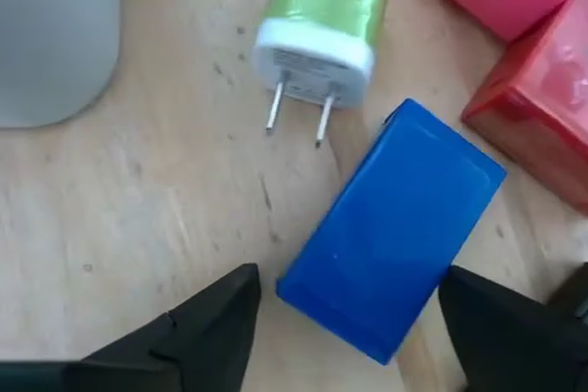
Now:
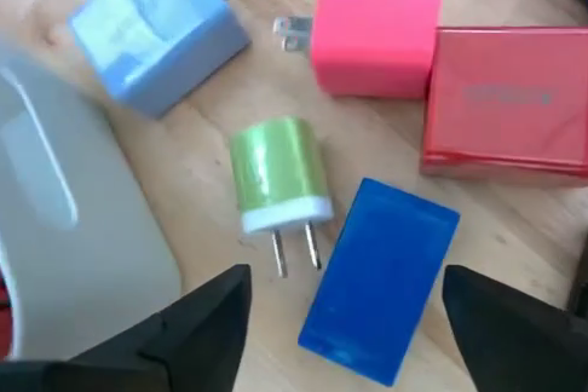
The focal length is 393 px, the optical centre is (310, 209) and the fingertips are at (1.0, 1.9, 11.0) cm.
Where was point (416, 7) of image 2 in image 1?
out of view
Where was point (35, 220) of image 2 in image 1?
out of view
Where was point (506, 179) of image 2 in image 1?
[547, 171]
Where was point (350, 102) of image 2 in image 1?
[429, 0]
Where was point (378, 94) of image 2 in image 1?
[471, 10]
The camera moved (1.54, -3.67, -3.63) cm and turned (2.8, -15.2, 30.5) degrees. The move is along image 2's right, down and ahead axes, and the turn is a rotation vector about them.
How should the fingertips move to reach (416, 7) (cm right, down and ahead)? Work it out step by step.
Match in image 1: out of view, so can't triangulate
Depth ≈ 11.6 cm
Right of the camera = (x − centre x) × depth ÷ focal length = (416 − 310) × 11.6 ÷ 393 = 3.1 cm
Down from the camera = (y − centre y) × depth ÷ focal length = (7 − 209) × 11.6 ÷ 393 = -6.0 cm
Offset = (right, down, depth) − fingertips = (3.1, -6.0, 11.6) − (1.0, 1.9, 11.0) = (2.1, -7.9, 0.6) cm
Is that point where the fingertips would close? no
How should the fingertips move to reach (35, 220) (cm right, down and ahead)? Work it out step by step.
Match in image 1: out of view, so can't triangulate
Depth ≈ 9.6 cm
Right of the camera = (x − centre x) × depth ÷ focal length = (35 − 310) × 9.6 ÷ 393 = -6.7 cm
Down from the camera = (y − centre y) × depth ÷ focal length = (220 − 209) × 9.6 ÷ 393 = 0.3 cm
Offset = (right, down, depth) − fingertips = (-6.7, 0.3, 9.6) − (1.0, 1.9, 11.0) = (-7.7, -1.6, -1.4) cm
Is that point where the fingertips would close? no
